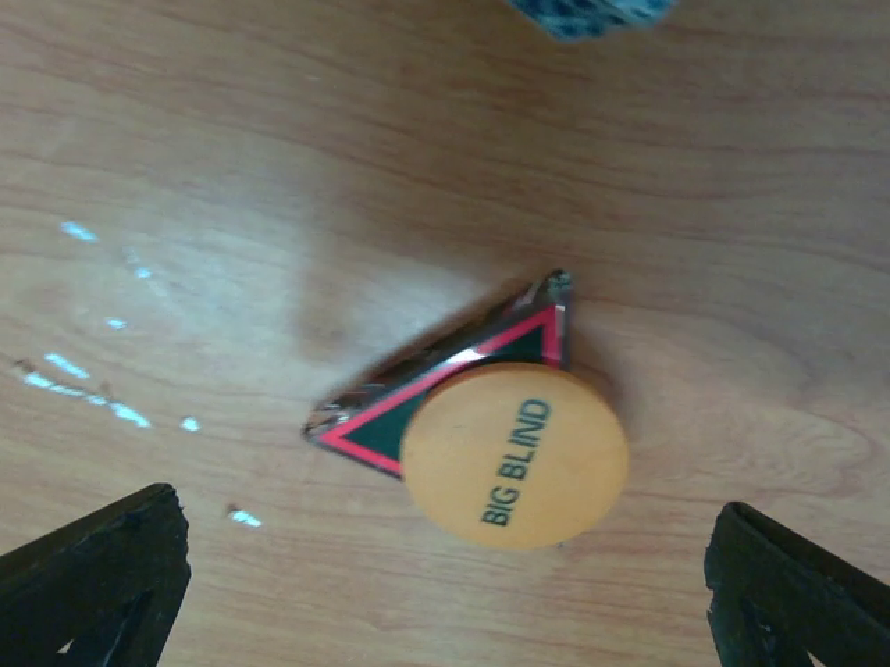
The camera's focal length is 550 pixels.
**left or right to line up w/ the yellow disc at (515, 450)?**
Easy: right.

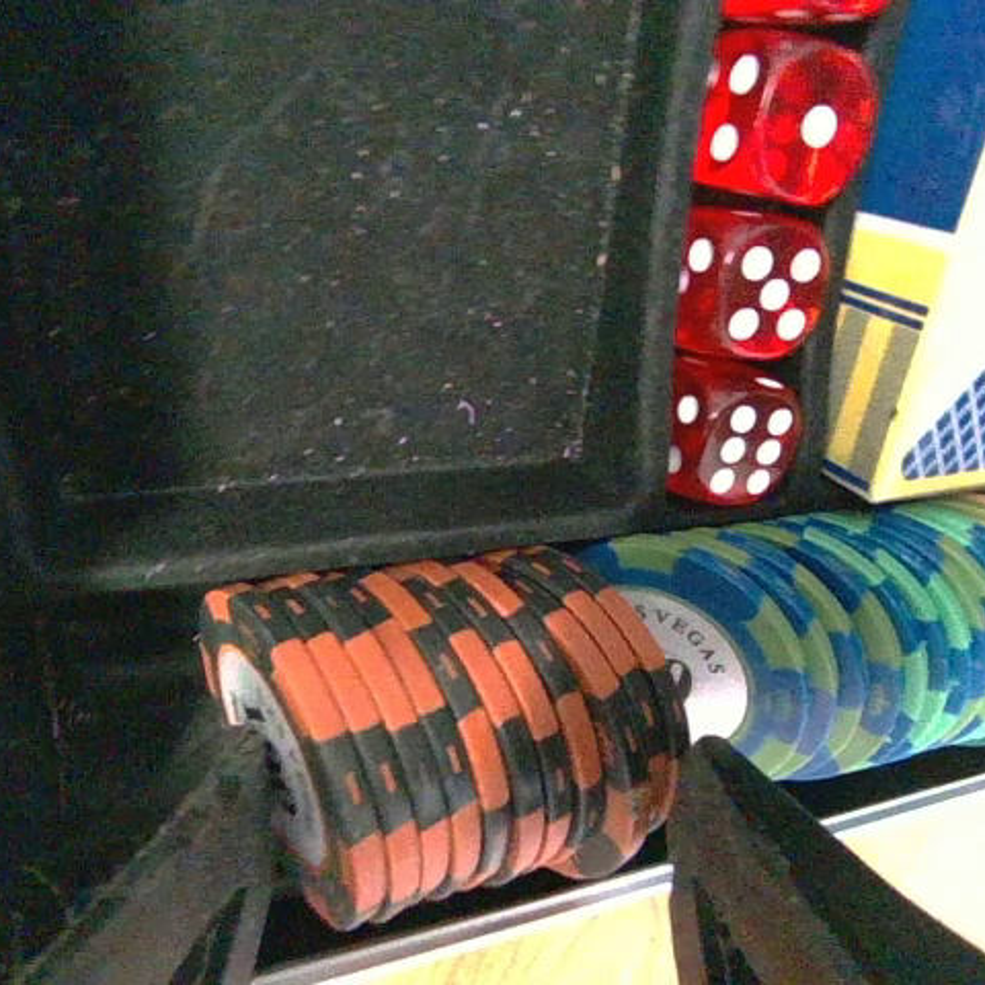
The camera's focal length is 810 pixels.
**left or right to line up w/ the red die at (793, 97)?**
Easy: right.

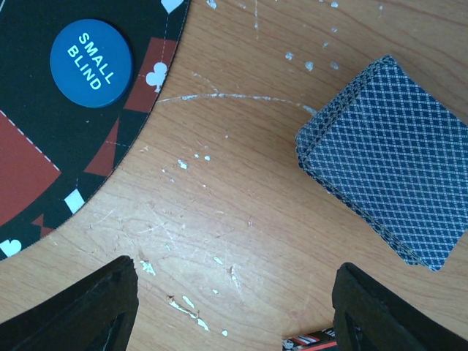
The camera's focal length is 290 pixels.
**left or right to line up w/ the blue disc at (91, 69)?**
Easy: left.

